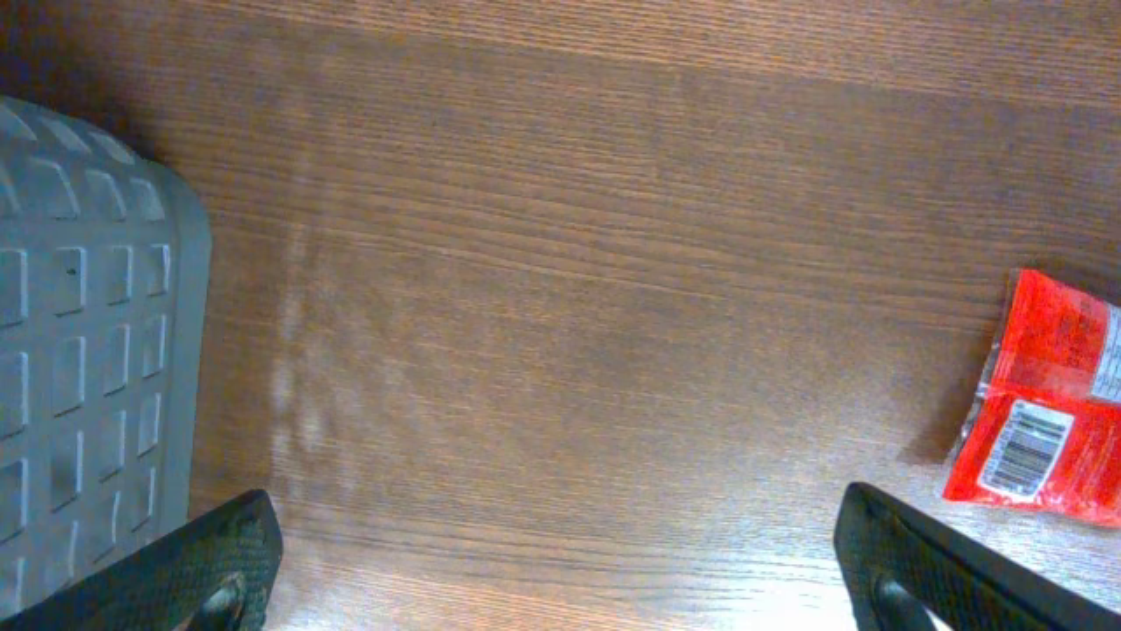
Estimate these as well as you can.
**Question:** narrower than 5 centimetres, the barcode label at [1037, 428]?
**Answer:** Yes

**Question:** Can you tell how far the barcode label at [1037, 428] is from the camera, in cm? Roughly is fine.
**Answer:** The depth is 26 centimetres.

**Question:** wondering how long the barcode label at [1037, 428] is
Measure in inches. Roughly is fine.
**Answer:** 2 inches or so.

